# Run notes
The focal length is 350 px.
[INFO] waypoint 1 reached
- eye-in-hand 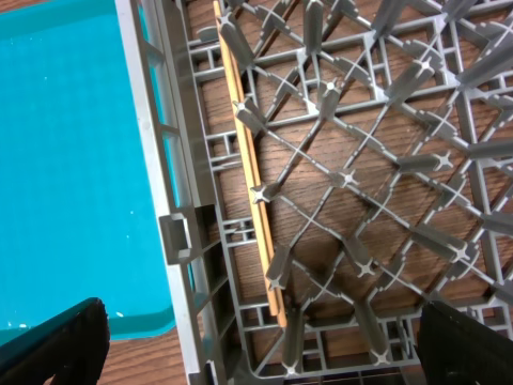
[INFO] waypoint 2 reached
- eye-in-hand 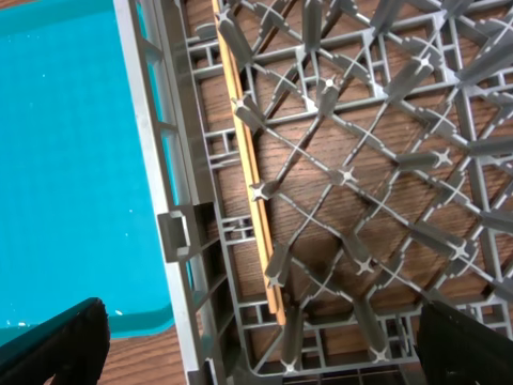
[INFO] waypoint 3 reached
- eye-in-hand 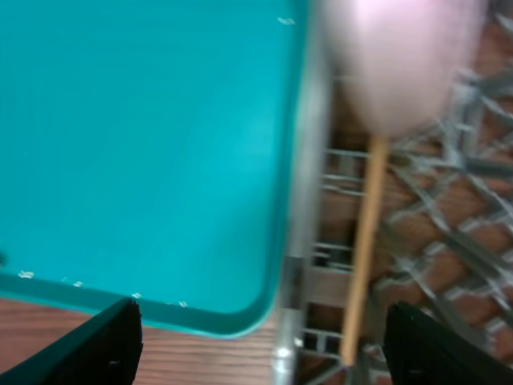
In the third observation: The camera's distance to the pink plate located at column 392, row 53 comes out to 10.4 centimeters.
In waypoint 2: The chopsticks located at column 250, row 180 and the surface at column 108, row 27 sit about 19.1 centimeters from each other.
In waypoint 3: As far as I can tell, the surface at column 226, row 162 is 28.5 centimeters from the camera.
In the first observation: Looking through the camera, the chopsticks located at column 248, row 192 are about 28.0 centimeters away.
